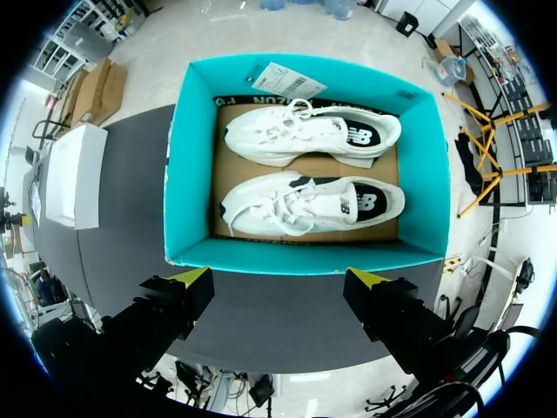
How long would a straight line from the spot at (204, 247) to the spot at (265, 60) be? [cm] ~28.8cm
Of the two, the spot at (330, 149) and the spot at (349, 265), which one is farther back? The spot at (330, 149)
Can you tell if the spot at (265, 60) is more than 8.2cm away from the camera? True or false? True
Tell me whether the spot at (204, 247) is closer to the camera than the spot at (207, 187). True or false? True
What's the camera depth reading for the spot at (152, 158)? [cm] ~34.6cm
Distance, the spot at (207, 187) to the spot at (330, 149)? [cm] ~22.1cm
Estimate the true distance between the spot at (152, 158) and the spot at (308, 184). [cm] ~35.6cm
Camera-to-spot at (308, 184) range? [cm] ~26.6cm
